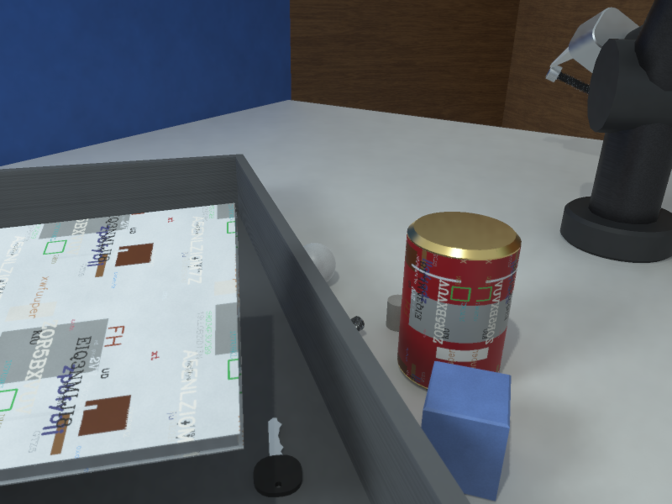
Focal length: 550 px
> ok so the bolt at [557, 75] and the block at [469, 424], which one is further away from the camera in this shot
The bolt
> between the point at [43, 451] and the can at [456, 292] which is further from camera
The can at [456, 292]
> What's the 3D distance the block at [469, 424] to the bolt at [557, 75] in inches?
28.9 inches
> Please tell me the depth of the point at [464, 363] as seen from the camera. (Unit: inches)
14.4 inches
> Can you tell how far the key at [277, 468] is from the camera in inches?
12.3 inches
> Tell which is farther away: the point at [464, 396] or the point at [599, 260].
The point at [599, 260]
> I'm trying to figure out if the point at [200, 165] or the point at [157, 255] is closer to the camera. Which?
The point at [157, 255]
